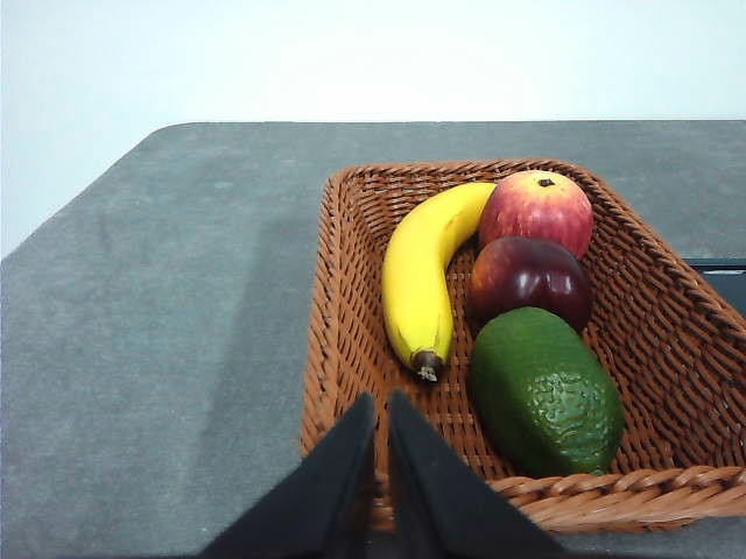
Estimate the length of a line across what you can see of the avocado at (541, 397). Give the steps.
Physical span: about 5.8 cm
Edges: (483, 427), (602, 367)
Span in pixels = sqrt((602 - 483)^2 + (427 - 367)^2) = 133 px
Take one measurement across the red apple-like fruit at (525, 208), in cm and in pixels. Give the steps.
Physical span: about 6.3 cm
Edges: (486, 204), (592, 217)
Span in pixels = sqrt((592 - 486)^2 + (217 - 204)^2) = 107 px
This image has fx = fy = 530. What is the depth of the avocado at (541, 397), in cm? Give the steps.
Depth = focal length * physical span / span in pixels = 530 * 5.8 / 133 = 23.1 cm
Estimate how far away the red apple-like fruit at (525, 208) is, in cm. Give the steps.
Depth = focal length * physical span / span in pixels = 530 * 6.3 / 107 = 31.2 cm
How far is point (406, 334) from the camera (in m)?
0.260
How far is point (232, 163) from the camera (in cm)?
56.9
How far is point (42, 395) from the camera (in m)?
0.281
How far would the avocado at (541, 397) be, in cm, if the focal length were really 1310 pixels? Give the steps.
Depth = focal length * physical span / span in pixels = 1310 * 5.8 / 133 = 57.1 cm
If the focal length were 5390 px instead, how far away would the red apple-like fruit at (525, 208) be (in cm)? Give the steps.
Depth = focal length * physical span / span in pixels = 5390 * 6.3 / 107 = 317.4 cm
